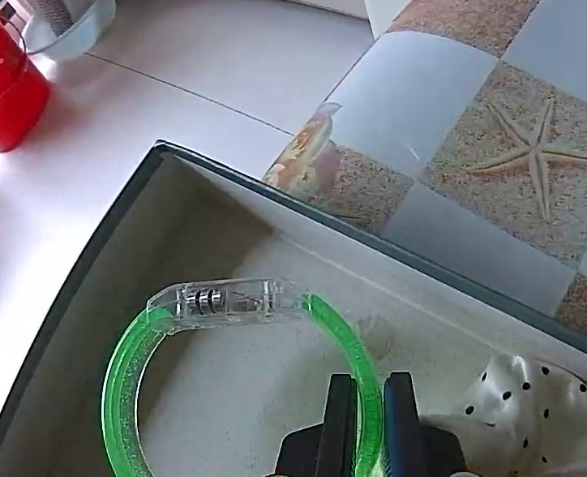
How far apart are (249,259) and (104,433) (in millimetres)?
77

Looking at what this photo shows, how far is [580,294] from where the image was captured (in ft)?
0.460

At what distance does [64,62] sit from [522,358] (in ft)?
4.903

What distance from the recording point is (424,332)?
147 mm

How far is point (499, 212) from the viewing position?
0.522 feet

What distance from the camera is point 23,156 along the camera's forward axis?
1189 millimetres

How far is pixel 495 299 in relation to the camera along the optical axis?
118mm

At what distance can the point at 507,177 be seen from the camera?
0.163 m

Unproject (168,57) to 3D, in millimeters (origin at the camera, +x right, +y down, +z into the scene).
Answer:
(-308, -430, 1116)

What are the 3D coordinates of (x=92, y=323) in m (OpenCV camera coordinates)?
(-0.074, 0.029, 0.170)

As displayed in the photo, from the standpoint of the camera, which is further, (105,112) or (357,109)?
(105,112)

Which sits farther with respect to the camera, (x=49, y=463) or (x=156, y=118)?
(x=156, y=118)

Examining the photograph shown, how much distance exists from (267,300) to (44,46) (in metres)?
1.376

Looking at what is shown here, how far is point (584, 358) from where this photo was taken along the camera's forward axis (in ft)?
0.352

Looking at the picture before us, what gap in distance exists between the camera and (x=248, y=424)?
0.153 metres

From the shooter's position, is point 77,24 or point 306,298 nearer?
point 306,298

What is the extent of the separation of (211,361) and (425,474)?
0.100 m
